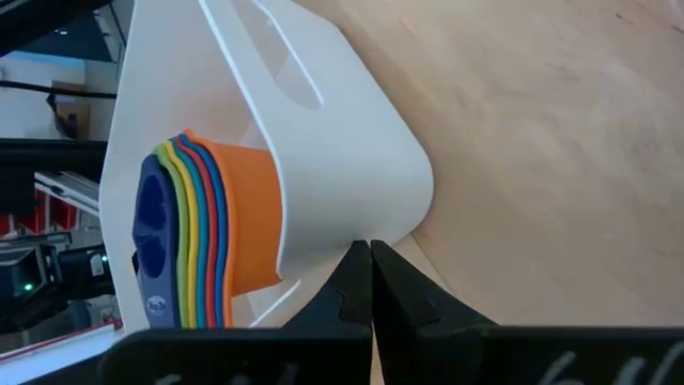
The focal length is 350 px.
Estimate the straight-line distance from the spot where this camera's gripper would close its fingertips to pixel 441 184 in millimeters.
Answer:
45

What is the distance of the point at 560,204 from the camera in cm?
10.5

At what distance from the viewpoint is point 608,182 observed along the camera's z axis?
96mm

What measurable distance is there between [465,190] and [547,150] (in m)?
0.030

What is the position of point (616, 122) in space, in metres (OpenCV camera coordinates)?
(0.076, -0.019, 0.094)

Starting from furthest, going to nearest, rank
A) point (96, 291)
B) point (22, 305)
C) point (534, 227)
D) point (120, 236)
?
point (96, 291), point (22, 305), point (120, 236), point (534, 227)

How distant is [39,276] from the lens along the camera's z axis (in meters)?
0.426

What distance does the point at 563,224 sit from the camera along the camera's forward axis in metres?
0.105

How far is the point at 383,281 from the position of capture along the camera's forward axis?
8.0 centimetres

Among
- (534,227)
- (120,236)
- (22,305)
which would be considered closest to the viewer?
(534,227)

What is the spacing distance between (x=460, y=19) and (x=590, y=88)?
1.97 inches

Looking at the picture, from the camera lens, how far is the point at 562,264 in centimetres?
10.6

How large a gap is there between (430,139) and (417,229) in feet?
0.122

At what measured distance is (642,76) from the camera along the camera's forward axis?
0.090m

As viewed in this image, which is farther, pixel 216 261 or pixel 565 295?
pixel 216 261

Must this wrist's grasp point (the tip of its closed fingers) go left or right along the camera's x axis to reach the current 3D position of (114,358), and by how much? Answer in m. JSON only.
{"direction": "left", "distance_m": 0.033}

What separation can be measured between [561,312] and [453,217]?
4.5 centimetres

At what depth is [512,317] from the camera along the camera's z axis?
11.9 cm

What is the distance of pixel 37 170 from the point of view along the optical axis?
289 mm

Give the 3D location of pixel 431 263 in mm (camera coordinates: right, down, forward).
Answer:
(38, 29, 141)

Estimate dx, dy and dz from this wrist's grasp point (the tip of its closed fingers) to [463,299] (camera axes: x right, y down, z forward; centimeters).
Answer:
(3.7, 2.3, 2.3)

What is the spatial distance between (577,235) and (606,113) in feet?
0.117

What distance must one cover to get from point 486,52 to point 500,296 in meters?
0.085

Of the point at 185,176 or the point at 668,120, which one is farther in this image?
the point at 185,176

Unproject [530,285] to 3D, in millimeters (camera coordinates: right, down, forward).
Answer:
(63, 30, 113)

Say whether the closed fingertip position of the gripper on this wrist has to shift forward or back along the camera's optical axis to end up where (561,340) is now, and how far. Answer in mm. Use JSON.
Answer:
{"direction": "back", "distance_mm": 74}

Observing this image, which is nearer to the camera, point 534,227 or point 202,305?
point 534,227
